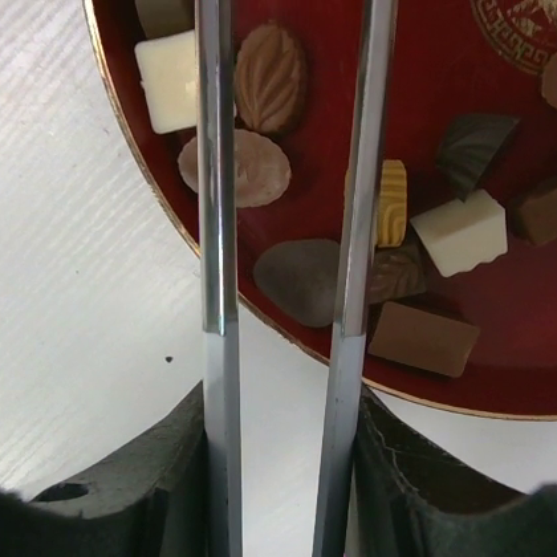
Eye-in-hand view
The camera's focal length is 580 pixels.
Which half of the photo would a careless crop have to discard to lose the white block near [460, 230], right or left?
right

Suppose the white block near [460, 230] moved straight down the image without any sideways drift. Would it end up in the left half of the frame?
no

